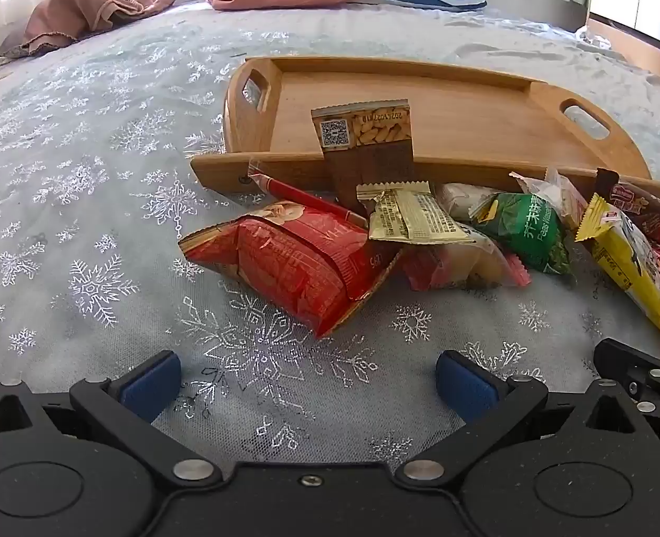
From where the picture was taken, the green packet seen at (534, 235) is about 0.178 metres away.
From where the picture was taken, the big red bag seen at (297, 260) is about 0.142 metres away.
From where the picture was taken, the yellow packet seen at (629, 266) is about 0.150 metres away.
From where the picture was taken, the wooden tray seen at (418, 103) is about 0.340 metres away.
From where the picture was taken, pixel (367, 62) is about 0.398 metres away.
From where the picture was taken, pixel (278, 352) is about 0.150 metres away.
